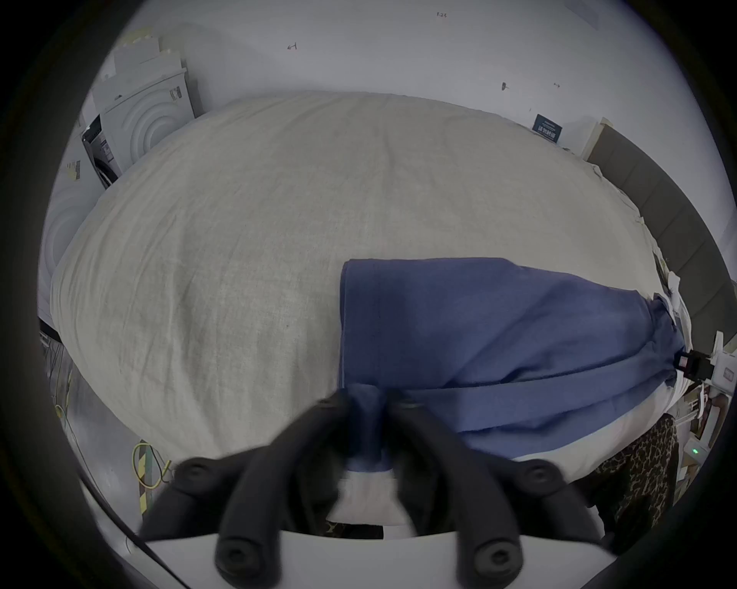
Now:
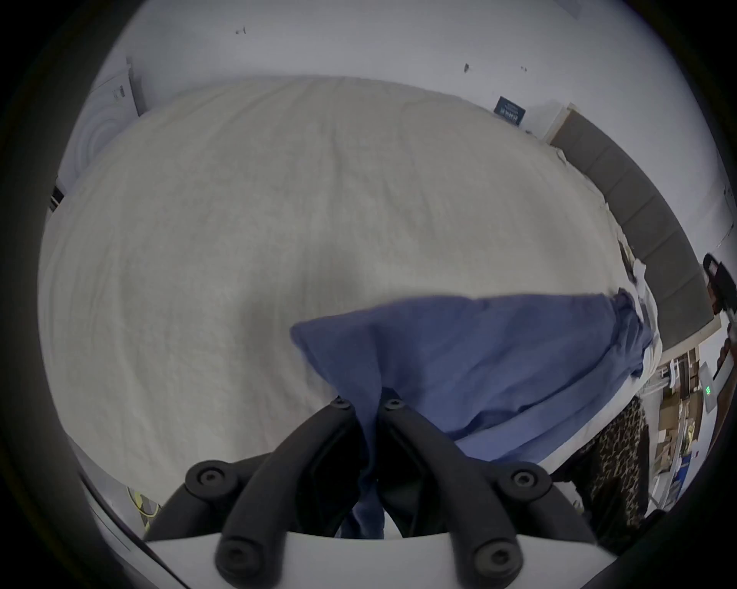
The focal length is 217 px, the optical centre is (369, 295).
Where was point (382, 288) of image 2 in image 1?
[428, 248]
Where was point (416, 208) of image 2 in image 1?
[459, 194]
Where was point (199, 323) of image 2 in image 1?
[258, 261]
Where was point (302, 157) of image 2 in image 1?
[359, 151]
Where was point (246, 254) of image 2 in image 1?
[310, 214]
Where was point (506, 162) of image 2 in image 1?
[542, 170]
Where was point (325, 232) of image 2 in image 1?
[380, 204]
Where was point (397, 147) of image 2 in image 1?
[442, 150]
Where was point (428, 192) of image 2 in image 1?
[469, 185]
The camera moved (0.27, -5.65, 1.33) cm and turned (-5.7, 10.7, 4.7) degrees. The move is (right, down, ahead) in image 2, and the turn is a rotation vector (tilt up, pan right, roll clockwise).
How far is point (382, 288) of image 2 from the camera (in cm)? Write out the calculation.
Match in image 1: (428, 248)
Lens distortion: small
With the camera's turn undone = (428, 248) rotated by (5.7, -10.7, -4.7) degrees = (382, 224)
Shift in y = 224 - 288 = -64 px
Pixels from centre = 224 - 295 = -71 px
Depth = (focal length * move down - pixels from centre * move ahead) / shift = (217 * (-5.65) - (-71) * 1.33) / (-64) = (-1226.05 - (-94.43)) / (-64) = -1131.62 / (-64) = 17.7 cm
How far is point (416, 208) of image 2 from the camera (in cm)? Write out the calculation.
Match in image 1: (459, 194)
Lens distortion: too large to triangulate
Estimated depth: about 21.8 cm
